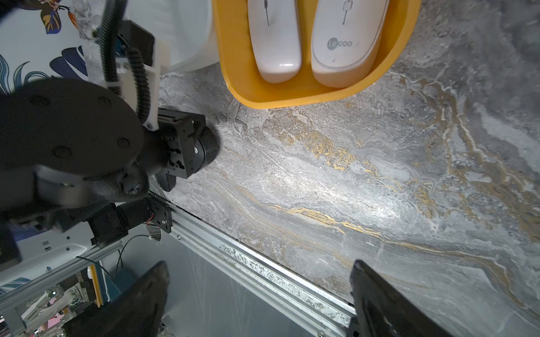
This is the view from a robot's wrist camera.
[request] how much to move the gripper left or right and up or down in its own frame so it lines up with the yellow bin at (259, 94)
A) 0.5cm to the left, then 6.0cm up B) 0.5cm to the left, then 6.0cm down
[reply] A) 0.5cm to the left, then 6.0cm up
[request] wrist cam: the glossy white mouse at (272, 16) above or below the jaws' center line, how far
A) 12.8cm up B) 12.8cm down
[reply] A) 12.8cm up
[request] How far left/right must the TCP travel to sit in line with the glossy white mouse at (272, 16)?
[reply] 0.9cm to the right.
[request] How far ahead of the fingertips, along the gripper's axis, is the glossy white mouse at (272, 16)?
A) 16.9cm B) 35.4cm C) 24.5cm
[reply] A) 16.9cm
